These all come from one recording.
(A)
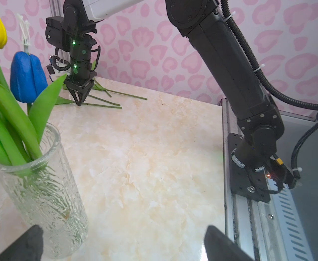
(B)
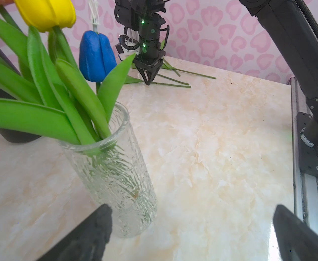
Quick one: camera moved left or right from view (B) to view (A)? Right
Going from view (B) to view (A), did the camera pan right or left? Right
